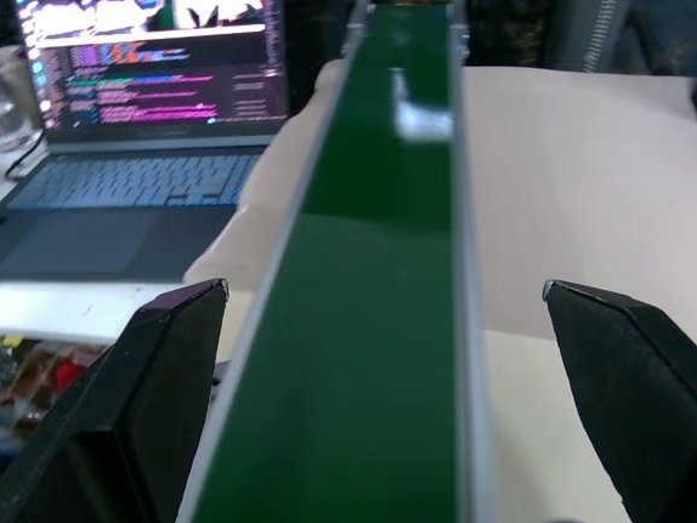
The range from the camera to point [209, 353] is 94 mm.
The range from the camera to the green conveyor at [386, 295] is 165 mm.
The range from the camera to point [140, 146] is 544 mm.
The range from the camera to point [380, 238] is 185 mm.
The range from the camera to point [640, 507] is 71 mm.
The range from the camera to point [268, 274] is 175 mm.
